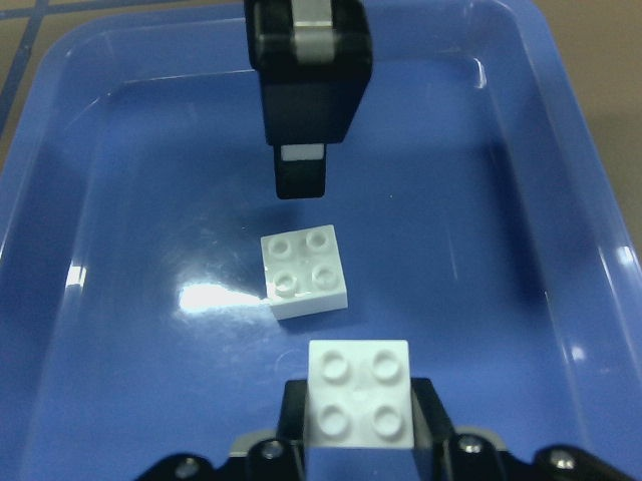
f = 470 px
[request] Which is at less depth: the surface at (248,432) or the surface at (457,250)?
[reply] The surface at (248,432)
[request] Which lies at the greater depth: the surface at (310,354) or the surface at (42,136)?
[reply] The surface at (42,136)
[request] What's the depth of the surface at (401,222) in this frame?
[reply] About 8.6 inches
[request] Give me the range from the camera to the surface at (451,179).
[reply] About 8.9 inches
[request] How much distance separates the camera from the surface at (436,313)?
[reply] About 7.8 inches
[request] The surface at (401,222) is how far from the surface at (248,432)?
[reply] About 4.4 inches
